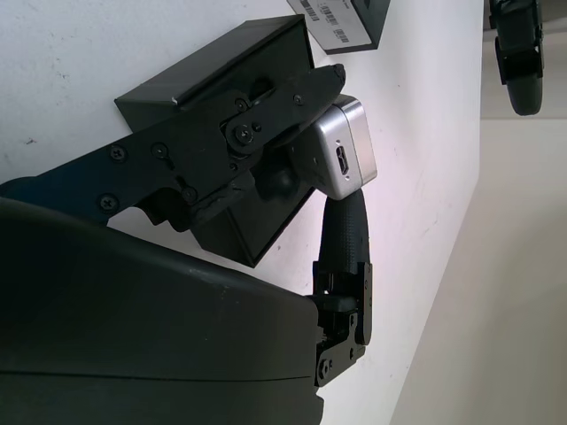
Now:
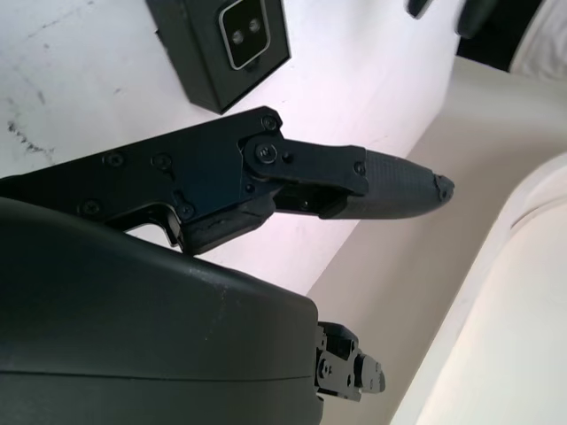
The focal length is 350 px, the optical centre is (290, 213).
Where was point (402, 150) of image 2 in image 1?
[453, 233]
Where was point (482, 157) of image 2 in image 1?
[547, 223]
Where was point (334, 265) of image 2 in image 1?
[410, 392]
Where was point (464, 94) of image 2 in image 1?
[498, 160]
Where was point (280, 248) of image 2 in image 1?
[347, 398]
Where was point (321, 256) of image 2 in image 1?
[393, 386]
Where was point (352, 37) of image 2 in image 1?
[386, 126]
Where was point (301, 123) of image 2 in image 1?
hidden
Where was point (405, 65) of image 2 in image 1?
[440, 144]
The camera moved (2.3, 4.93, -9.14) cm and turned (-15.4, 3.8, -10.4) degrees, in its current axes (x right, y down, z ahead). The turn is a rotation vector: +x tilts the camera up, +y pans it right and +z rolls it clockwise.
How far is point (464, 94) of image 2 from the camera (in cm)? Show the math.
In image 1: (498, 160)
Lens distortion: small
Corrected for the turn = (498, 160) rotated by (15.4, -3.8, 10.4) degrees = (495, 101)
Shift in x = 495 - 464 = 31 px
Pixels from centre = 495 - 290 = 205 px
Depth = (focal length · move right - pixels from centre · move ahead) / shift = (350 · 2.3 - 205 · (-9.14)) / 31 = (805 - (-1873.7)) / 31 = 2678.7 / 31 = 86.4 cm
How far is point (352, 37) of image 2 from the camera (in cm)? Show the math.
In image 1: (386, 126)
Lens distortion: small
Corrected for the turn = (386, 126) rotated by (15.4, -3.8, 10.4) degrees = (394, 39)
Shift in x = 394 - 352 = 42 px
Pixels from centre = 394 - 290 = 104 px
Depth = (focal length · move right - pixels from centre · move ahead) / shift = (350 · 2.3 - 104 · (-9.14)) / 42 = (805 - (-950.56)) / 42 = 1755.56 / 42 = 41.8 cm
